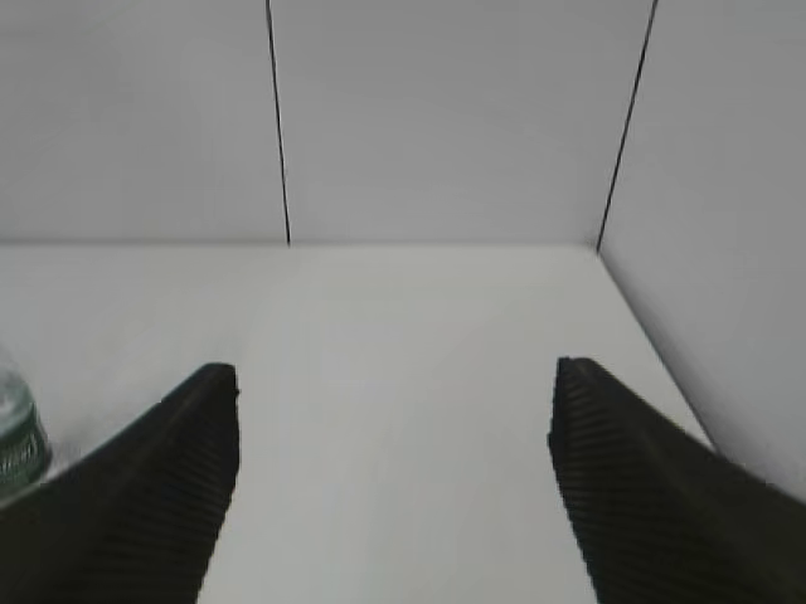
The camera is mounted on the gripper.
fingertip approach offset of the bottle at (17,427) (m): 0.232
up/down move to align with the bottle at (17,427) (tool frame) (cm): down 17.9
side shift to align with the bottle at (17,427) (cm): left 24.2
